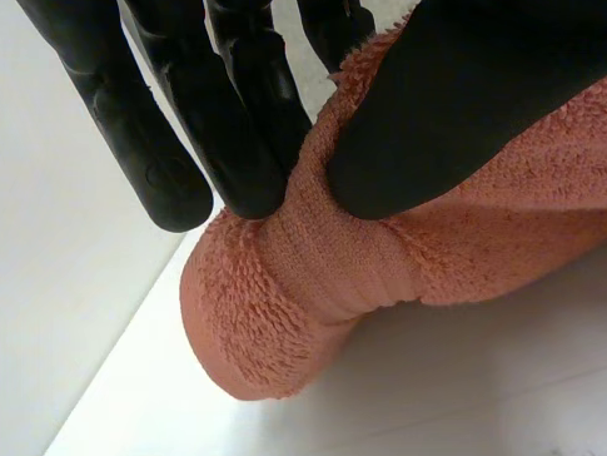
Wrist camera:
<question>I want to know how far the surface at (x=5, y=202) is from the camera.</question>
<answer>approximately 0.341 m</answer>
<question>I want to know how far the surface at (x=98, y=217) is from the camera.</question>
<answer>approximately 0.430 m</answer>
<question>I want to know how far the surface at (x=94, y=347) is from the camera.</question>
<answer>approximately 0.368 m</answer>
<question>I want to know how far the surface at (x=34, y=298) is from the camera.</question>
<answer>approximately 0.334 m</answer>
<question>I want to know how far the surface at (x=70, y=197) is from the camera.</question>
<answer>approximately 0.407 m</answer>
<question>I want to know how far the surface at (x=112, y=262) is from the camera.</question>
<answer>approximately 0.425 m</answer>
